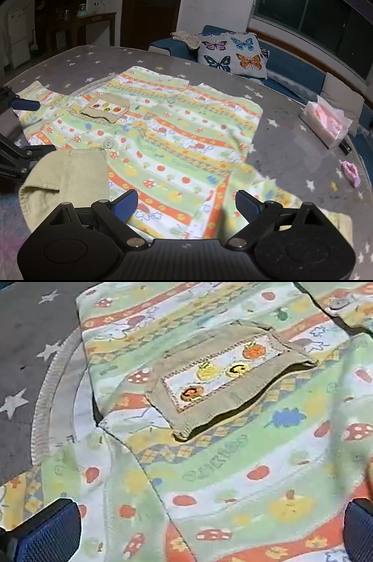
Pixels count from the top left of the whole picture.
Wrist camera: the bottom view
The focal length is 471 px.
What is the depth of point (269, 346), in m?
0.26
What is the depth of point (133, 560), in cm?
16.9
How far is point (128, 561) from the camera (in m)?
0.17
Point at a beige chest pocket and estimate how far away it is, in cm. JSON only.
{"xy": [229, 385], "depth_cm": 24.3}
